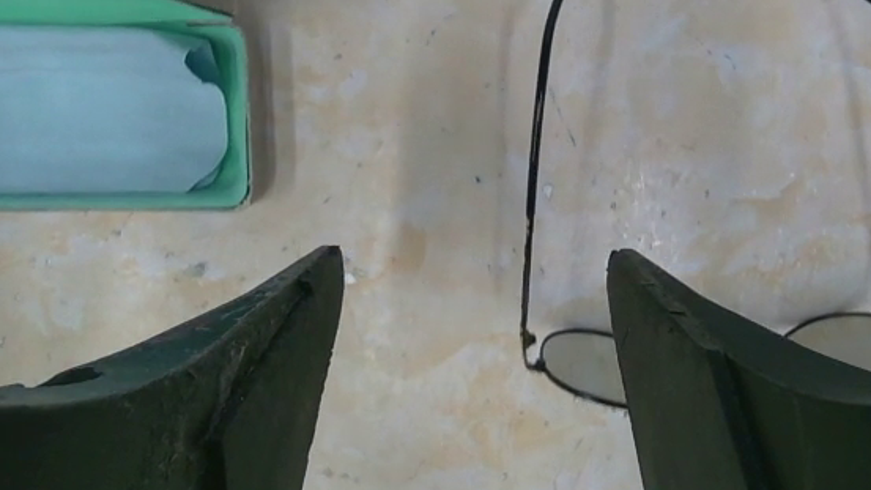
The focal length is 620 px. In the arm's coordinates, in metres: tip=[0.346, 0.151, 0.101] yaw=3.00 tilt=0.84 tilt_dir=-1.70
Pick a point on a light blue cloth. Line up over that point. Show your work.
Light blue cloth: pixel (98, 111)
Going straight down, the gripper lands at: (481, 221)
Offset right in the picture ≈ -0.139 m
Offset up in the picture ≈ 0.040 m
Picture right, in the arm's axes = (cos(yaw), sin(yaw)) = (cos(3.00), sin(3.00)) = (-0.990, 0.141)
Picture up, in the arm's axes = (-sin(yaw), cos(yaw)) = (-0.141, -0.990)
Move = offset right × picture right + offset up × picture up = -0.139 × (-0.990, 0.141) + 0.040 × (-0.141, -0.990) = (0.132, -0.059) m
Target = tip + move = (0.346, 0.151) + (0.132, -0.059) = (0.478, 0.092) m
Length of the move = √(0.132² + (-0.059)²) = 0.145 m
Already lined up (within 0.02 m)? 0.145 ≥ 0.02, so no
